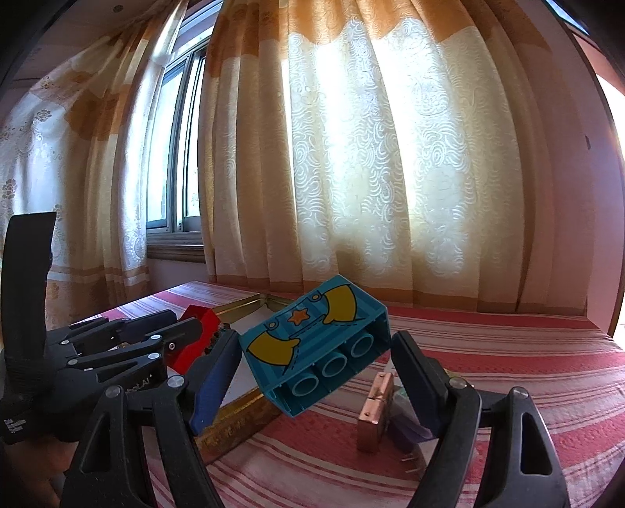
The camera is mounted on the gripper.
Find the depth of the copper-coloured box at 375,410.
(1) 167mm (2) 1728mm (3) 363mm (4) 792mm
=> (1)
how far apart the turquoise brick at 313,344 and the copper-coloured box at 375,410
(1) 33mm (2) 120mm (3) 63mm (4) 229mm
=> (2)
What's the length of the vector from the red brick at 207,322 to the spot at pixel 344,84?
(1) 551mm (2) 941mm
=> (1)
